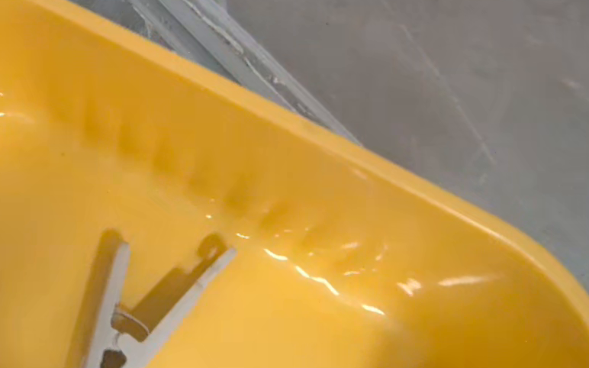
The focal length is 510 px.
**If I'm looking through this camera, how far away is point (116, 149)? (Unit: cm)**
It's 19.9 cm away.

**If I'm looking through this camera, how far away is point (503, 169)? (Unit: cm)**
It's 26.0 cm away.

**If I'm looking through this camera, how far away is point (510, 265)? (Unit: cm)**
It's 17.8 cm away.

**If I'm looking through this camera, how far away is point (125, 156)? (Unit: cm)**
It's 20.0 cm away.

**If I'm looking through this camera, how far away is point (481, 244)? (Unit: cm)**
It's 17.8 cm away.

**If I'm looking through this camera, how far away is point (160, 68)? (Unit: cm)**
It's 16.0 cm away.

